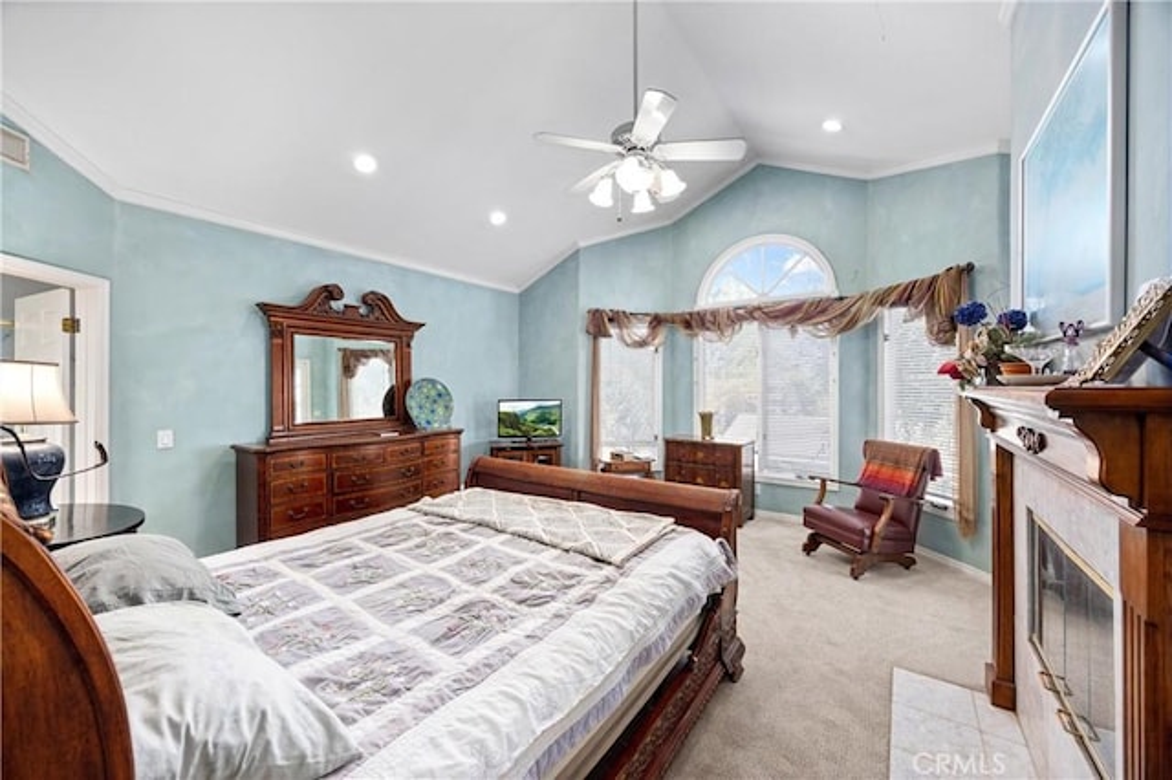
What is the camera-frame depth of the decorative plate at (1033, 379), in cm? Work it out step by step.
Edges: (998, 380), (1068, 379)
Real size across the view ≈ 21.0 cm
Apparent size = √((1068 − 998)² + (380 − 379)²) = 70 px
Focal length ≈ 500 px
Depth = focal length × real size / apparent size = 500 × 21.0 / 70 = 150.0 cm
